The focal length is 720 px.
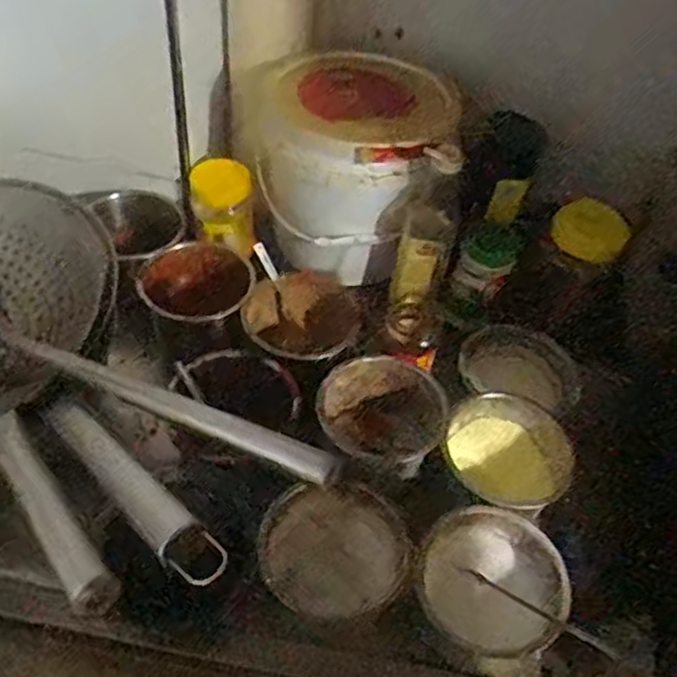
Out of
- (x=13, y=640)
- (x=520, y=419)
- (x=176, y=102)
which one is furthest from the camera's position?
(x=176, y=102)

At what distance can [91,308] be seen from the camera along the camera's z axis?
719mm

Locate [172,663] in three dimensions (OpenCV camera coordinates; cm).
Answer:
(-15.6, 30.6, 67.7)

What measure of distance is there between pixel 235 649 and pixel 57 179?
26.10 inches

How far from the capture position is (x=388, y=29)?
100.8cm

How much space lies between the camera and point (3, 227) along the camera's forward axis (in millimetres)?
777

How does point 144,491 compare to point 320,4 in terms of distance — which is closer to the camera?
point 144,491

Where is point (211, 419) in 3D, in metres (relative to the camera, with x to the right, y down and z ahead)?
(-0.096, 0.061, 0.546)

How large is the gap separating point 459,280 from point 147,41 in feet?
1.490

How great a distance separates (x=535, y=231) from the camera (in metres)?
0.929

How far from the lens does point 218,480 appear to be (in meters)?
0.729

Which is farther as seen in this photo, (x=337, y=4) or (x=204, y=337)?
(x=337, y=4)

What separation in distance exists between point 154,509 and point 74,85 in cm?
62.5

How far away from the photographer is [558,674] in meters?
0.749

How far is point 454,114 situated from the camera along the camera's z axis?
98.5cm

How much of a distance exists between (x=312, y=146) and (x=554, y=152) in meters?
0.311

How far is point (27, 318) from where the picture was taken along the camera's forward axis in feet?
2.428

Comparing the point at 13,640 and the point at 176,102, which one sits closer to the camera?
the point at 13,640

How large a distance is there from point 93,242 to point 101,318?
0.089 m

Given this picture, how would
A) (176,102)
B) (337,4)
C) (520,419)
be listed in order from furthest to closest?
(337,4), (176,102), (520,419)

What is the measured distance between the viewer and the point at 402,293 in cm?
90.5

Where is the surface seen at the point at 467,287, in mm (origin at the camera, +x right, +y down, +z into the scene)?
(156, -61, 875)

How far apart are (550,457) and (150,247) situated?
0.569 metres
